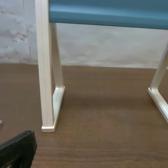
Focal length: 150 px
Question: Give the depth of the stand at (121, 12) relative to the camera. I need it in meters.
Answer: 0.266 m

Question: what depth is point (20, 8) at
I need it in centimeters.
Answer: 55.4 cm

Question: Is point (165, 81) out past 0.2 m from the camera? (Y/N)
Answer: Y

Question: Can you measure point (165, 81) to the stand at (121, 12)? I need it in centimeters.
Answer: 36.1 cm

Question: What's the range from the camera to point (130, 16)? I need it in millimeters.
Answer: 266 mm

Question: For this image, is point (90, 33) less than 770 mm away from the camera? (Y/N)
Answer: Y

